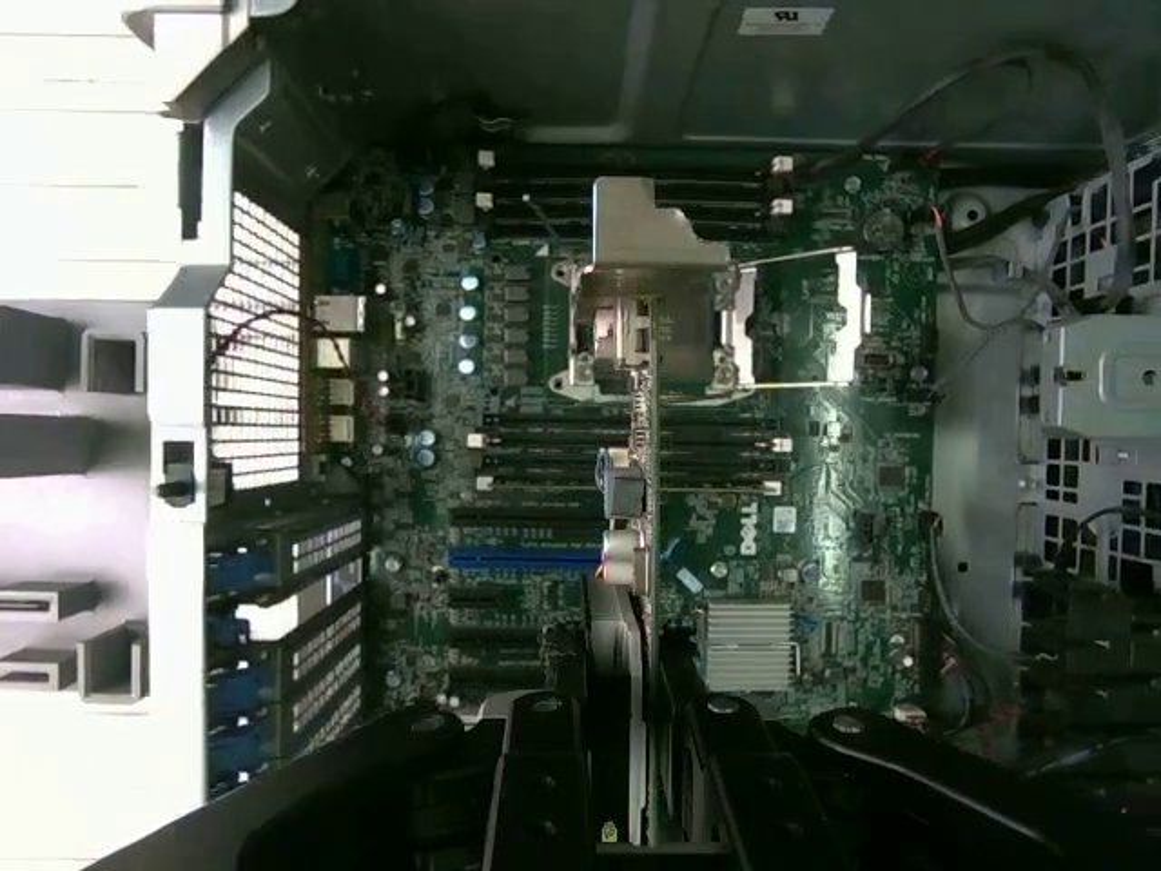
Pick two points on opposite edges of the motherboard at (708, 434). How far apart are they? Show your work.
Real size ≈ 30.2 cm
Opposite edges: (324, 426), (930, 440)
Size in pixels = √((930 - 324)² + (440 - 426)²) = 606 px
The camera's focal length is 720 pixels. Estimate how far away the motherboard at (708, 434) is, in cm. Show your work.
Depth = focal length × real size / size in pixels = 720 × 30.2 / 606 = 35.9 cm
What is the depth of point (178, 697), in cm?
21.3
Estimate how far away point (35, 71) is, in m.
0.380
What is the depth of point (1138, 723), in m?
0.285
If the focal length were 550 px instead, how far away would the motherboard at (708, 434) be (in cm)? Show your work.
Depth = focal length × real size / size in pixels = 550 × 30.2 / 606 = 27.4 cm
